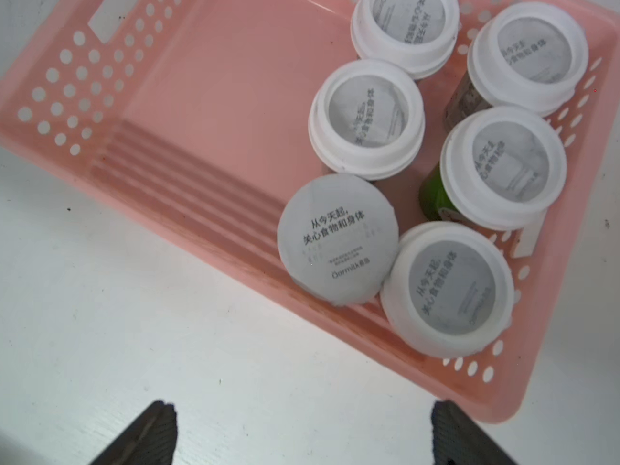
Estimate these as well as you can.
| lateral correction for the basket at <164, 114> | left |
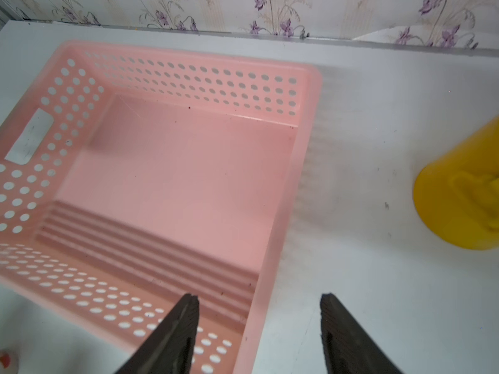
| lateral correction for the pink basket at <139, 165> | left |
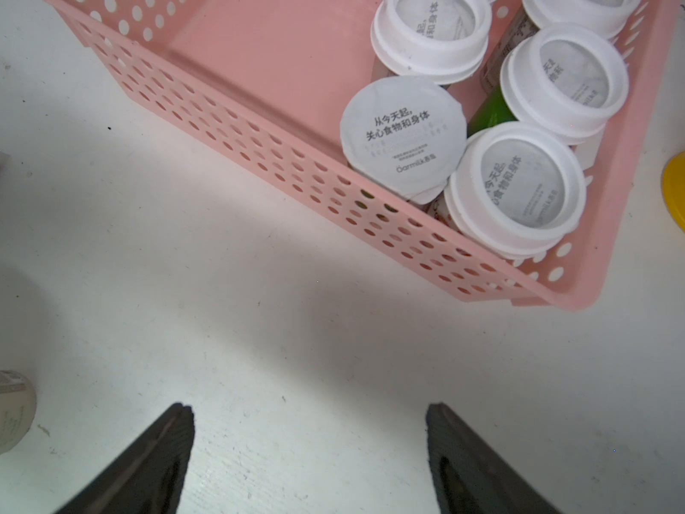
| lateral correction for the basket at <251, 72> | left |
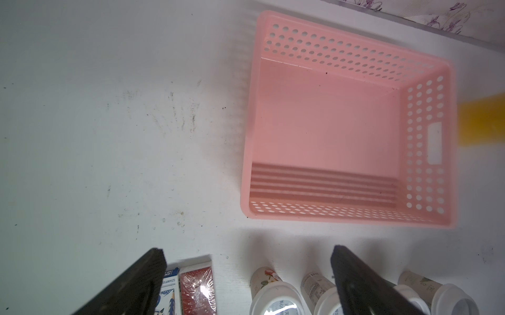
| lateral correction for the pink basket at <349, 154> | right |
